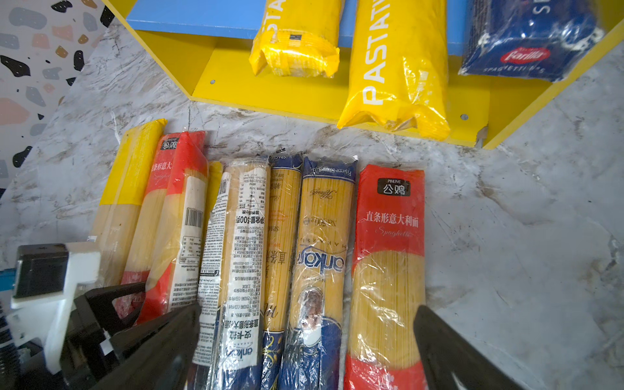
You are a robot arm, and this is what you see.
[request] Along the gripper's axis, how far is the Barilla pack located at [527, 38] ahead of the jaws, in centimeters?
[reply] 10.7 centimeters
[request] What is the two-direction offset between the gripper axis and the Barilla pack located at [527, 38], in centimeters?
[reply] right: 14.7 centimeters; up: 10.8 centimeters
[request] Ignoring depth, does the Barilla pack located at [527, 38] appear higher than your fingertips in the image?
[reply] yes
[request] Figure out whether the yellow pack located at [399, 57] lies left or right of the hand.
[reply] right
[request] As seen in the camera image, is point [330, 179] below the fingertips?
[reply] no
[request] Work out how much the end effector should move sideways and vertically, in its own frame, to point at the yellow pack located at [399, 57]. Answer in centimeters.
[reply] right: 6.8 centimeters; up: 9.8 centimeters
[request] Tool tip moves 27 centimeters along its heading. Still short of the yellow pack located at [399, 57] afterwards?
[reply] no
